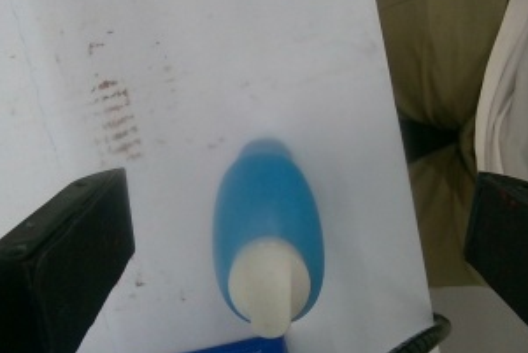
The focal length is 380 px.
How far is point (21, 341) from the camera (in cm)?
6.2
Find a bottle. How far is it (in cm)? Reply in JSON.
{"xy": [269, 246], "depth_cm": 14.7}
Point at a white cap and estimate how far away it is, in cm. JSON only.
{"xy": [269, 276], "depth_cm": 14.0}
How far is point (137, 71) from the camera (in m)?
0.326
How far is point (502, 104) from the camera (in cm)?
39.7
